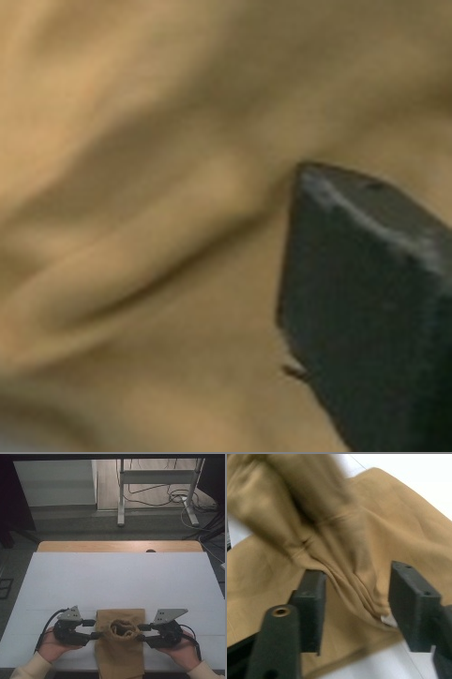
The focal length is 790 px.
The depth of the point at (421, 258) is 89 mm.
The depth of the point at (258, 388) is 165 mm.
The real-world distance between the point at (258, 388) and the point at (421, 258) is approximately 83 mm.
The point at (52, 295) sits 143 mm from the camera.
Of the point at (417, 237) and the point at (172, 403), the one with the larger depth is the point at (172, 403).
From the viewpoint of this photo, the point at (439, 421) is 87 mm away.
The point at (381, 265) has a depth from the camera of 95 mm.
